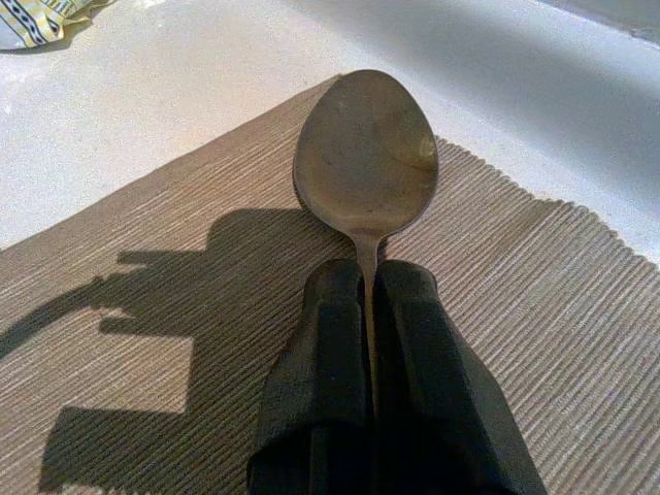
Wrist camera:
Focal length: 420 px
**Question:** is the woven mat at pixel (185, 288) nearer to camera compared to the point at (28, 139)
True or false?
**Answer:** True.

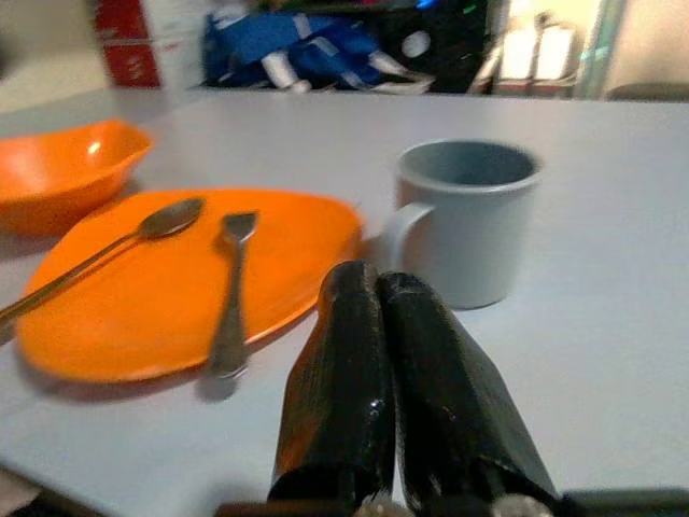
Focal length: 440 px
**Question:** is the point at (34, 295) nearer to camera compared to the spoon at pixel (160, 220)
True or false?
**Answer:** True.

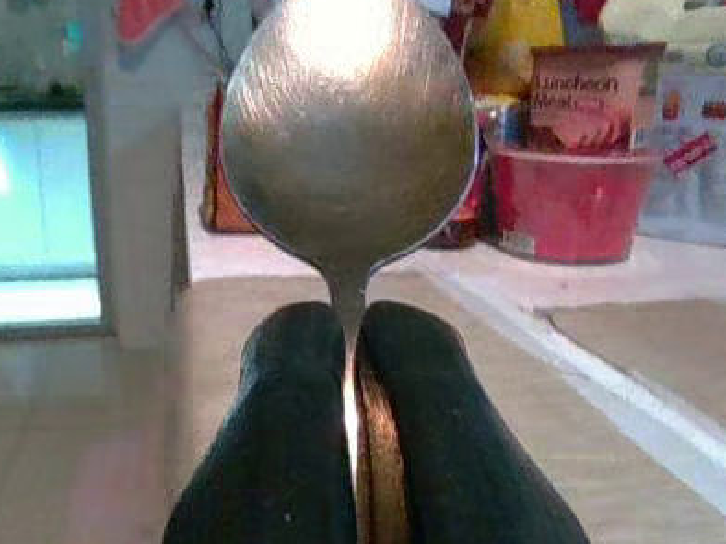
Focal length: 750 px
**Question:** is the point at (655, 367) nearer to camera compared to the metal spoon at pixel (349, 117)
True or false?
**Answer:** False.

